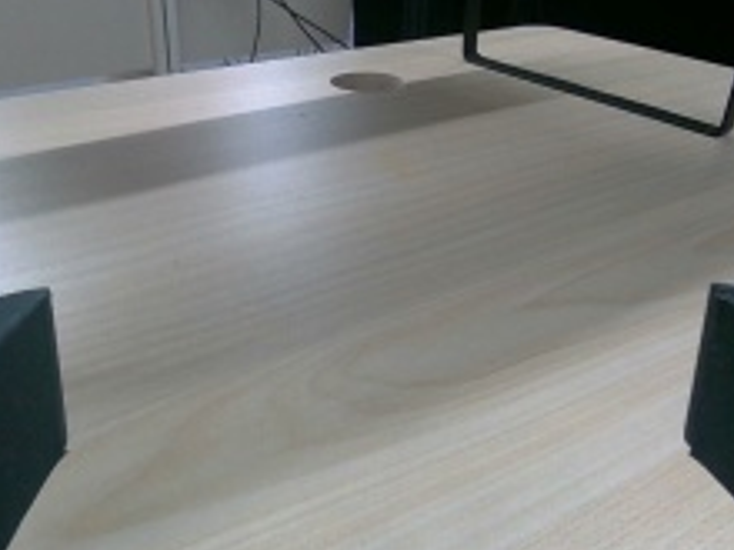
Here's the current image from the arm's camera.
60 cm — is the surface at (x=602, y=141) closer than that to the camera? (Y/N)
Y
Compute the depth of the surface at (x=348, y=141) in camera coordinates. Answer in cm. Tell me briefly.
Around 40.5 cm.
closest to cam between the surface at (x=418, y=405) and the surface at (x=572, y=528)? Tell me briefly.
Looks like the surface at (x=572, y=528).
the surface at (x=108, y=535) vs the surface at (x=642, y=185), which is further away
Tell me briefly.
The surface at (x=642, y=185).
